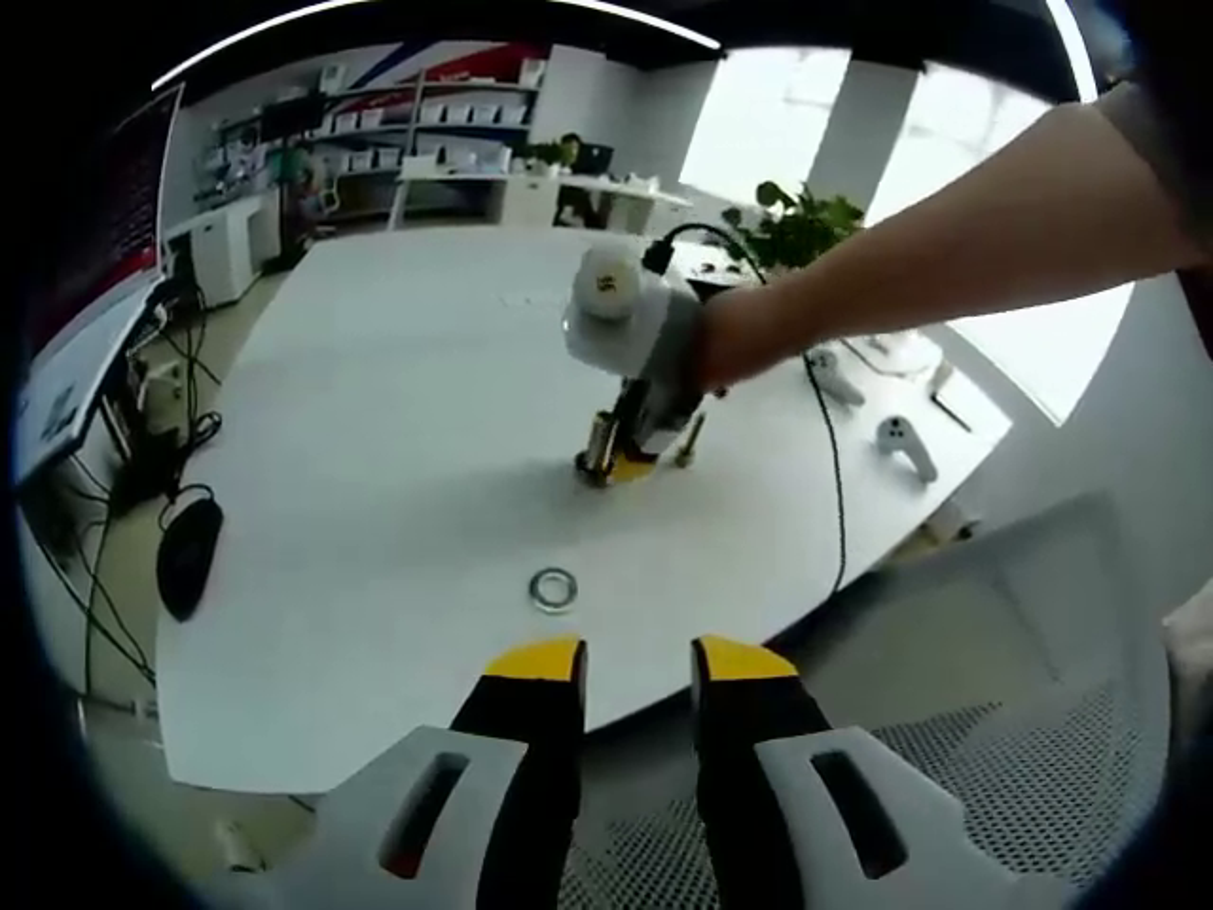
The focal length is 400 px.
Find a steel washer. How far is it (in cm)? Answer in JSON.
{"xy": [552, 590], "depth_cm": 27.6}
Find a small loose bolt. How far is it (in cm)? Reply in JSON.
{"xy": [685, 455], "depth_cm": 40.5}
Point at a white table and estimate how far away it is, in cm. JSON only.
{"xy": [380, 436], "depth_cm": 33.3}
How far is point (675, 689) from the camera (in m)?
0.243
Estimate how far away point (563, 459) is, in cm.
37.4
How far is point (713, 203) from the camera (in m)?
3.302
